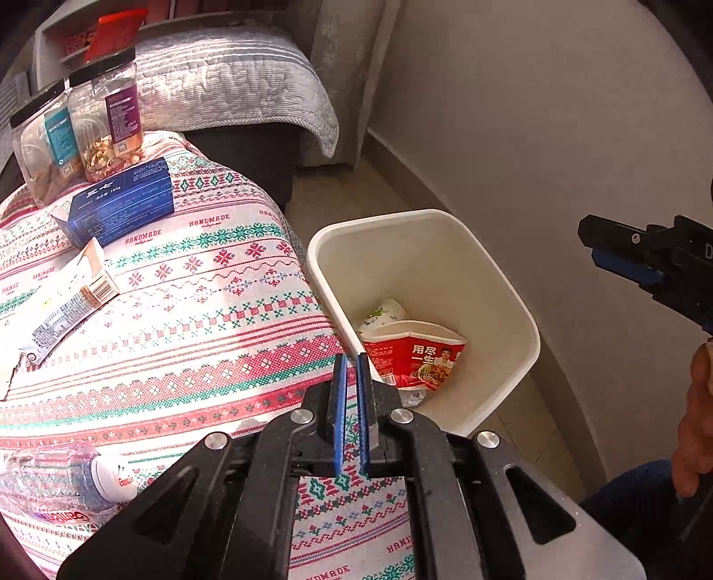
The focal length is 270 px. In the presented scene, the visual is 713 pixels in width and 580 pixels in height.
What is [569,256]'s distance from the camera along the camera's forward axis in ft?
1.403

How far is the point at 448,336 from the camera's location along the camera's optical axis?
37.8 centimetres

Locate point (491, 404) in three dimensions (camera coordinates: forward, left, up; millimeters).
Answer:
(206, -123, -96)

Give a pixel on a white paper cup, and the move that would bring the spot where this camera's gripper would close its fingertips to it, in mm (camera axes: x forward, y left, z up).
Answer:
[385,312], offset (311, -55, 8)

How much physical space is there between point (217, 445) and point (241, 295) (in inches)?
6.17

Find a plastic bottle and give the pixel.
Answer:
[67,481]

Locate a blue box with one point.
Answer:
(120, 200)

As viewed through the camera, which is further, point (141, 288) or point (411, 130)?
point (411, 130)

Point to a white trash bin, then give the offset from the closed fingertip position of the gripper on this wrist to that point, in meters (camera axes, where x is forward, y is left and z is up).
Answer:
[499,279], offset (0.174, -0.184, 0.055)

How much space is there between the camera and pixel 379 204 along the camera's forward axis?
0.730 metres

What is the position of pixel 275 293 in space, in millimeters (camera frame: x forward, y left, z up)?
(212, 60, 2)

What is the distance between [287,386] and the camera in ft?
0.591

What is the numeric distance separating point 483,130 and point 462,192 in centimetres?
16.8

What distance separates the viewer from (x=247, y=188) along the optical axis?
0.270 m

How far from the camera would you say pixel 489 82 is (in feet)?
1.349

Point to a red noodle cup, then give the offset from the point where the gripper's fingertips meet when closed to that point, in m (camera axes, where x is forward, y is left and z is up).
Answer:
(414, 357), offset (0.250, -0.090, -0.053)

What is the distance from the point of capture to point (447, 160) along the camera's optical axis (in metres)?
0.606

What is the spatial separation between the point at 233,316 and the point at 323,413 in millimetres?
139

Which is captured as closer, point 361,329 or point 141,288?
point 141,288

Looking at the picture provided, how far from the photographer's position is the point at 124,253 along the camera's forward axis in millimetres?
190

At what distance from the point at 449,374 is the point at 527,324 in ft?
0.495

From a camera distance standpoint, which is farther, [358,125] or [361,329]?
[358,125]

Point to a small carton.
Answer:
[96,277]
